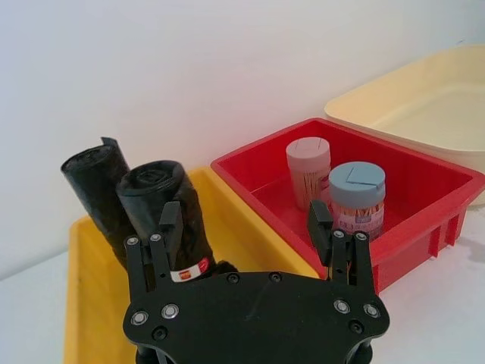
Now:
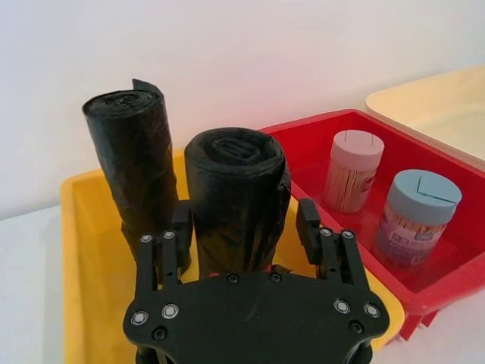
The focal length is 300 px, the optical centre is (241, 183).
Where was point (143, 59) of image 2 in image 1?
[117, 118]
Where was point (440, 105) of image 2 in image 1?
[407, 94]
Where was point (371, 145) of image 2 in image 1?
[318, 148]
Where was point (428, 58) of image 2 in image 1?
[382, 55]
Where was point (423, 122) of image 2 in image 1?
[393, 113]
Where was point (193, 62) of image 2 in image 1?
[159, 111]
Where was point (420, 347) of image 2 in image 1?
hidden
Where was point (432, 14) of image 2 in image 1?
[370, 18]
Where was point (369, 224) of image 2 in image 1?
hidden
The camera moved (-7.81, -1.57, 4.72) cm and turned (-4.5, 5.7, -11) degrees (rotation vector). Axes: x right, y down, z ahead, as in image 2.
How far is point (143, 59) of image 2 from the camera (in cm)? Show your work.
In image 1: (117, 118)
Lens distortion: small
Corrected for the turn = (117, 118) rotated by (4.5, -5.7, 11) degrees = (95, 62)
Disparity in x = 95 - 143 = -48 px
Pixels from centre = 95 - 241 = -146 px
Depth = (focal length * move right - pixels from centre * move ahead) / disparity = (300 * (-7.81) - (-146) * 4.72) / (-48) = (-2343 - (-689.12)) / (-48) = -1653.88 / (-48) = 34.5 cm
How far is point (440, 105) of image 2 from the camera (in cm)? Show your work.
In image 1: (407, 94)
Lens distortion: small
Corrected for the turn = (407, 94) rotated by (4.5, -5.7, 11) degrees = (389, 103)
Disparity in x = 389 - 440 = -51 px
Pixels from centre = 389 - 241 = 148 px
Depth = (focal length * move right - pixels from centre * move ahead) / disparity = (300 * (-7.81) - 148 * 4.72) / (-51) = (-2343 - 698.56) / (-51) = -3041.56 / (-51) = 59.6 cm
